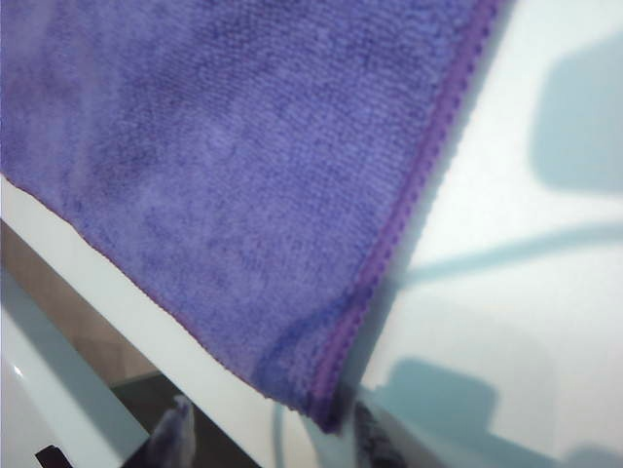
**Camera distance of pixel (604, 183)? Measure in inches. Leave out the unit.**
3.0

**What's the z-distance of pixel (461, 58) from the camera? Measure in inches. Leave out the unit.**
3.3

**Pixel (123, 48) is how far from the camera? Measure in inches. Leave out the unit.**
5.9

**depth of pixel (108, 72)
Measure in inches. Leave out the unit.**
6.2

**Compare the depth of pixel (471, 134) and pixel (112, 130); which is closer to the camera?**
pixel (471, 134)

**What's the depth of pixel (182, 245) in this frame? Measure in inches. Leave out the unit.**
5.8

